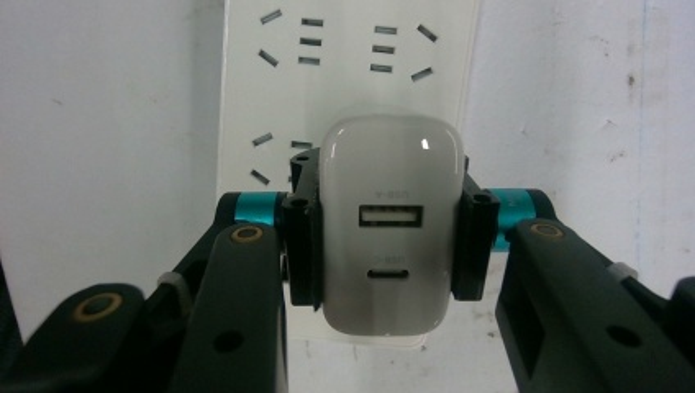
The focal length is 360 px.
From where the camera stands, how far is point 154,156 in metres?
0.160

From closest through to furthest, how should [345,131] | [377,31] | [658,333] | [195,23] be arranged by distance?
[658,333], [345,131], [377,31], [195,23]

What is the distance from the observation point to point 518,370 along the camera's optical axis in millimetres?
72

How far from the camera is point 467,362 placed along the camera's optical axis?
0.173 meters

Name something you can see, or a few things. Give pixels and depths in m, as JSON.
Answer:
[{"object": "white USB charger", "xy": [389, 164], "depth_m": 0.087}]

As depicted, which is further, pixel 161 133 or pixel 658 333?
pixel 161 133

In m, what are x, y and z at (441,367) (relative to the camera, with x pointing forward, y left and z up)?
(0.174, -0.046, -0.084)

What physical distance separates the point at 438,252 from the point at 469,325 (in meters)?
0.097

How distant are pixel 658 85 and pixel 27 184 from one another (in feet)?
0.930

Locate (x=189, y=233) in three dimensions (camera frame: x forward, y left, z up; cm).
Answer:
(16.6, 7.3, -1.7)

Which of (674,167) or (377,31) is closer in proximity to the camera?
(377,31)

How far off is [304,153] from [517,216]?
7.3 cm

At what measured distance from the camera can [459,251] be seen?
3.59 inches

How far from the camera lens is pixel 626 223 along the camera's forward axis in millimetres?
160

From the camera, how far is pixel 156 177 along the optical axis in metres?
0.162

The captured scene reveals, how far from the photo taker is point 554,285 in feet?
0.197

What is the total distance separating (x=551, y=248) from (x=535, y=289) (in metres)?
0.010

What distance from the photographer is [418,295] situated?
9.6 centimetres
